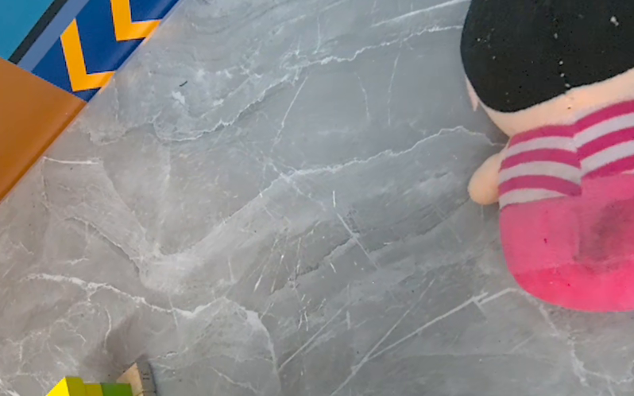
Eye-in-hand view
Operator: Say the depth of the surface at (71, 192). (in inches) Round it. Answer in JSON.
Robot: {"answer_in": 23}
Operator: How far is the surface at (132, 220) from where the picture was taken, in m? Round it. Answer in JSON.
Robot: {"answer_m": 0.52}
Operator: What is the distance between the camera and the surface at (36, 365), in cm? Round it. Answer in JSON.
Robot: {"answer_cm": 54}
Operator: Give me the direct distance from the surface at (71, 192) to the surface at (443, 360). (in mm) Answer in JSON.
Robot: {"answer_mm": 453}
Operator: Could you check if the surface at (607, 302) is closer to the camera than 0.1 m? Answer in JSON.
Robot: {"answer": false}
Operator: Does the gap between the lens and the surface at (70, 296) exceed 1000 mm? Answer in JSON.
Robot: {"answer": false}
